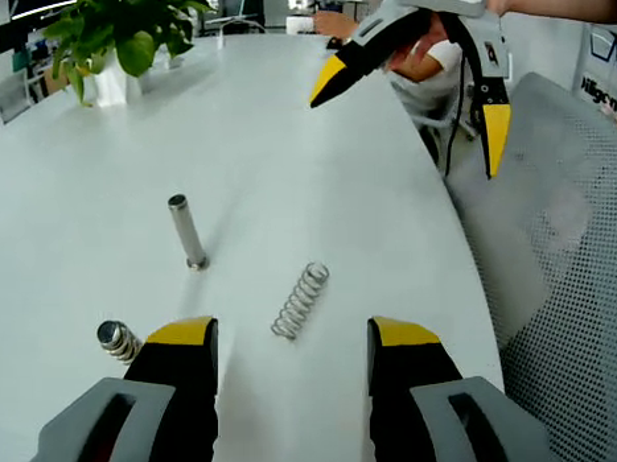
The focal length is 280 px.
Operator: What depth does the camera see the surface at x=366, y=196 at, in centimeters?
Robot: 25.6cm
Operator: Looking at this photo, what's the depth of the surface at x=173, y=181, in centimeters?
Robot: 25.8cm
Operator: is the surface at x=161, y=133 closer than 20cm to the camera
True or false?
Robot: false
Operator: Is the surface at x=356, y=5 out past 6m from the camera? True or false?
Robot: false
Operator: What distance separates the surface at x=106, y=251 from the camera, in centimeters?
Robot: 18.7cm
